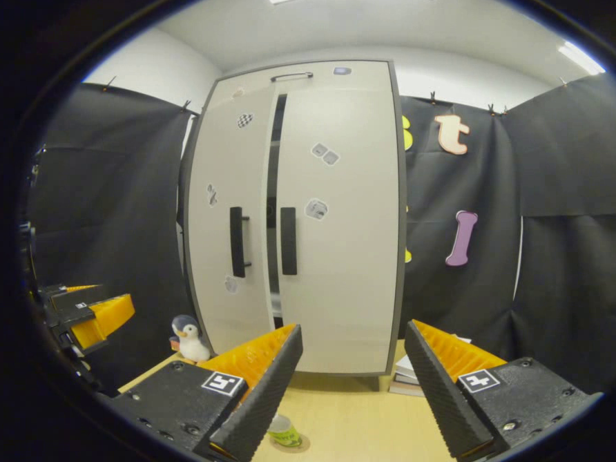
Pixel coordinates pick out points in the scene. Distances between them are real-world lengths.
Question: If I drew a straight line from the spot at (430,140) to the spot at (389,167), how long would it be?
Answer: 71.3cm

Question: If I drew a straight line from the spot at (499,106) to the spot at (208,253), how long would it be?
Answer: 158.5cm

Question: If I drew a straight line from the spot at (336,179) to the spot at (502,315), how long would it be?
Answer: 115.6cm

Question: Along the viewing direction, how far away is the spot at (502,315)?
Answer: 72.7cm

